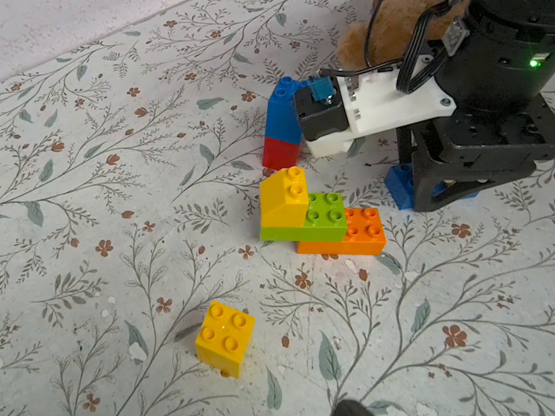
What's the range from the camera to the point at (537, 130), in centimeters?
29.4 cm, roughly.
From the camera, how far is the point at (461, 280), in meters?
0.336 m, roughly.
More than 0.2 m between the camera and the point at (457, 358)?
yes
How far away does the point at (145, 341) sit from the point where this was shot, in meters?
About 0.276 m from the camera.
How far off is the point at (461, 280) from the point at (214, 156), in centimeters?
About 22.6 cm apart.
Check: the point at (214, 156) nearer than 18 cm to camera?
no
